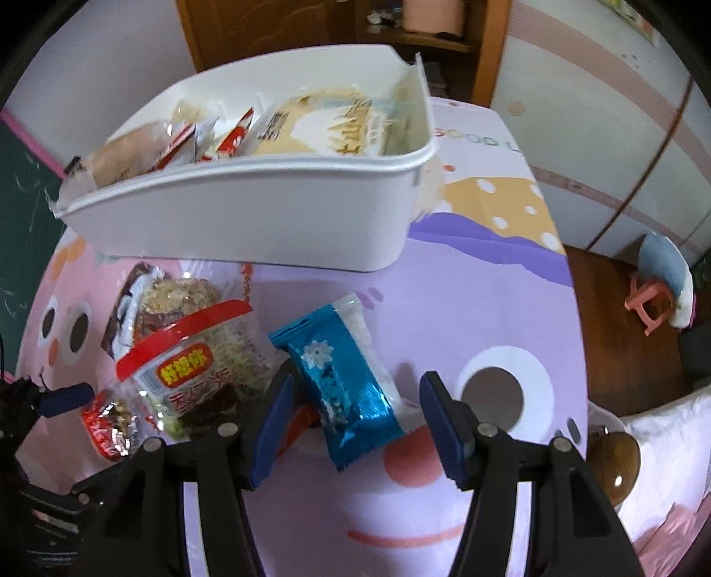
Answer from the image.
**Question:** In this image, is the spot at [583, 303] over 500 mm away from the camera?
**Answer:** Yes

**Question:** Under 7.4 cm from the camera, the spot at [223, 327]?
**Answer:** No

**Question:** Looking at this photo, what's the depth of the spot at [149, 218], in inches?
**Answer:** 4.9 in

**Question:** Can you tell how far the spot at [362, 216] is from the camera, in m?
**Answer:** 0.111 m

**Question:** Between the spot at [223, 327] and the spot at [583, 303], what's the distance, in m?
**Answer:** 1.291 m

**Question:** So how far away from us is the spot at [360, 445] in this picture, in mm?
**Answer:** 105 mm

